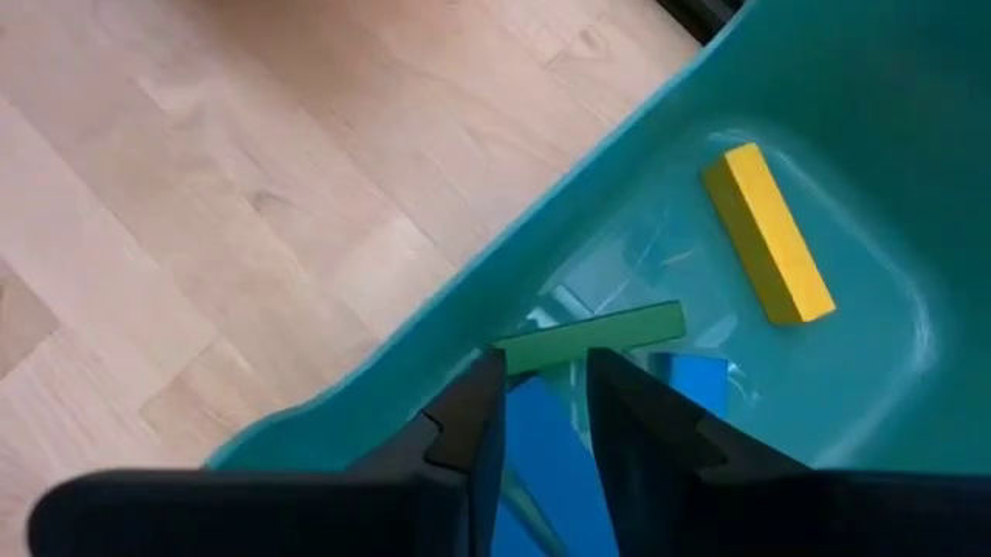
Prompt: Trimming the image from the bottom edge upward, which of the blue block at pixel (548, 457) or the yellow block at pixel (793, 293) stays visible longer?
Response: the yellow block

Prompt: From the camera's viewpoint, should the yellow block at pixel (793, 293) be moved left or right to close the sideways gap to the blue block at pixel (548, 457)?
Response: left

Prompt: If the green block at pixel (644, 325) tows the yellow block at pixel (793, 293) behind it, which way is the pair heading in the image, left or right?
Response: left

